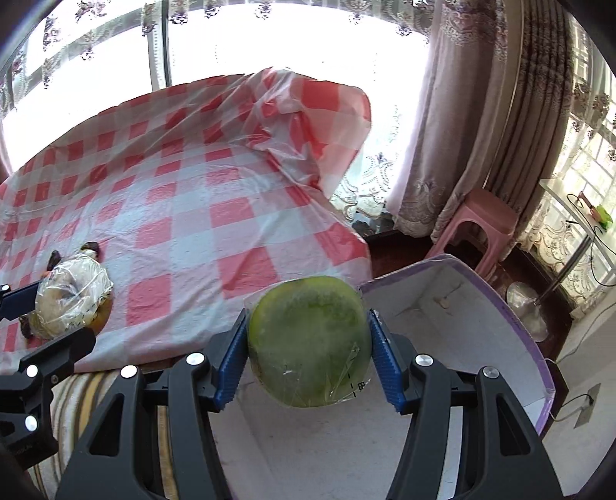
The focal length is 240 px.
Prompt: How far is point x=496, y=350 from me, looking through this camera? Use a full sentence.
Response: Point x=496, y=350 sits 8.4 inches from the camera.

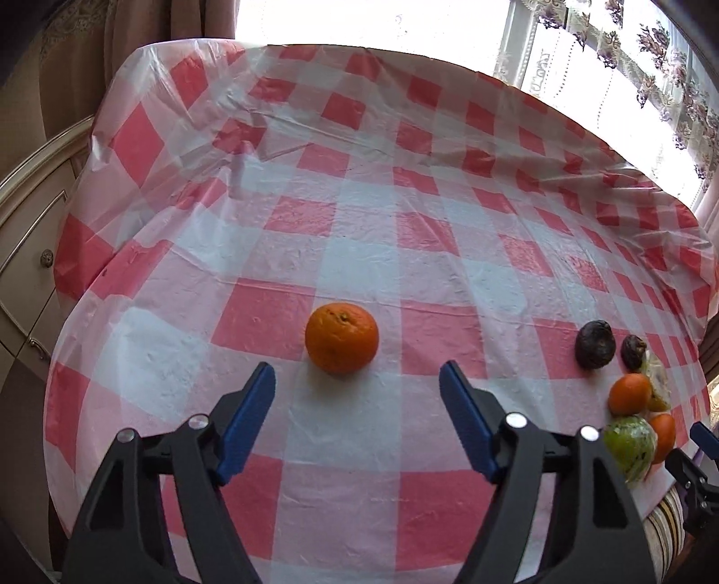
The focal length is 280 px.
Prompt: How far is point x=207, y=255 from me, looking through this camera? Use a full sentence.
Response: Point x=207, y=255 sits 7.0 inches from the camera.

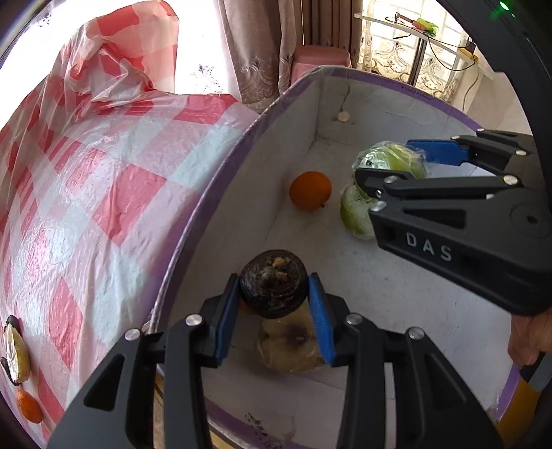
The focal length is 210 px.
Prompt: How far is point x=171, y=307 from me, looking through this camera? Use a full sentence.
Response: Point x=171, y=307 sits 3.7 inches from the camera.

